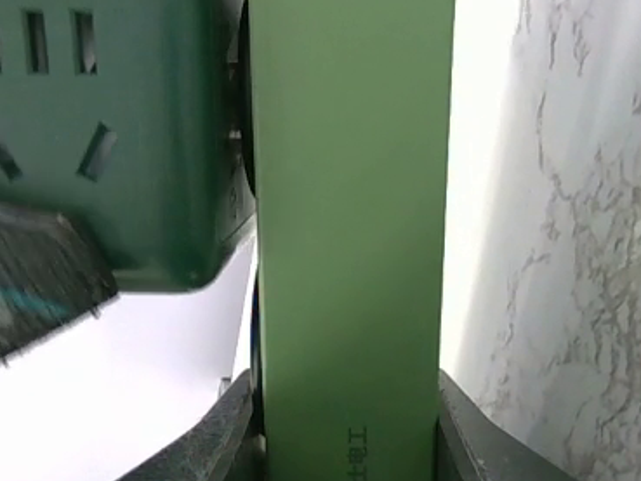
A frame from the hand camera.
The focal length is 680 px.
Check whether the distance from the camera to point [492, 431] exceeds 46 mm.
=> yep
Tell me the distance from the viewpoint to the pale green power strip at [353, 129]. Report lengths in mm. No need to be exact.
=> ~94 mm
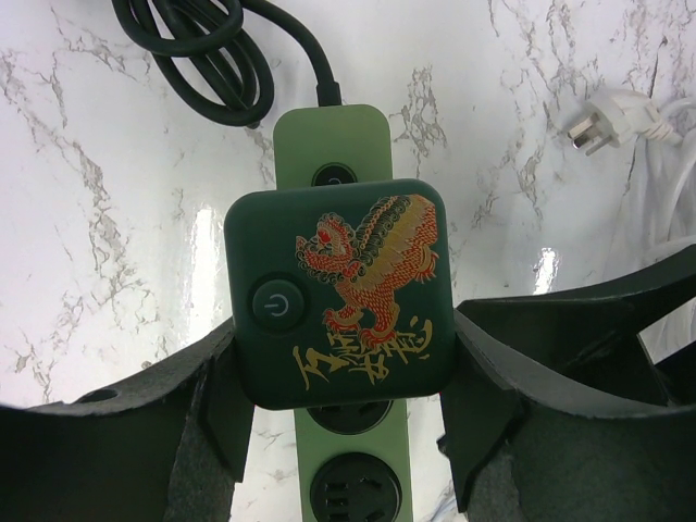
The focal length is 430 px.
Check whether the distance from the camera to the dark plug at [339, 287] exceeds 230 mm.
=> nope
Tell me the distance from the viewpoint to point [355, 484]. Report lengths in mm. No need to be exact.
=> ~169 mm
